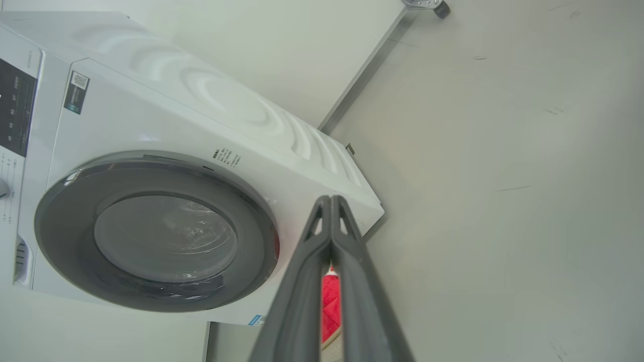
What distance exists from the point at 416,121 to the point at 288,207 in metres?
0.477

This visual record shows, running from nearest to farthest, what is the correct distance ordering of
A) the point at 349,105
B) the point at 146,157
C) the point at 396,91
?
the point at 146,157
the point at 396,91
the point at 349,105

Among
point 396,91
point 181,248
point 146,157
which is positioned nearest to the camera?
point 146,157

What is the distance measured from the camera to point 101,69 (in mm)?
377

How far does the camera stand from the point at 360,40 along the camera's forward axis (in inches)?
37.40

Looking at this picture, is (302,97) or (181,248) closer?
(181,248)

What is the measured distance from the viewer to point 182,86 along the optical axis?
52.2 cm

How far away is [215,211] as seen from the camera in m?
0.521

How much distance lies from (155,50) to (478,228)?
2.747 feet

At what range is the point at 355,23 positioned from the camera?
90.7 cm

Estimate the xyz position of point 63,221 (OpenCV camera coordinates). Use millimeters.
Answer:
(-481, 37, 435)

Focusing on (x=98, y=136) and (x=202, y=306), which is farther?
(x=202, y=306)

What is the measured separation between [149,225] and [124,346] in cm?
107.0

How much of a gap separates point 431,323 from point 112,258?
713mm

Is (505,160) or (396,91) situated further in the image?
(396,91)

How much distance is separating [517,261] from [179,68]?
0.831 m

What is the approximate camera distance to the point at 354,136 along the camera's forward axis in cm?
102.9

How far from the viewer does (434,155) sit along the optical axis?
63.9 cm

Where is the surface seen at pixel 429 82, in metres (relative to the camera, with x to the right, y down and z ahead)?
(0.336, -0.371, 0.755)

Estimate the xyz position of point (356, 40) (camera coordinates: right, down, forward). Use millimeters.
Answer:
(136, -629, 946)

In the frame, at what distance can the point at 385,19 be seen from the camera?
3.026 feet

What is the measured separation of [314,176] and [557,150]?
462 mm

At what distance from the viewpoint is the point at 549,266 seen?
36.8 cm
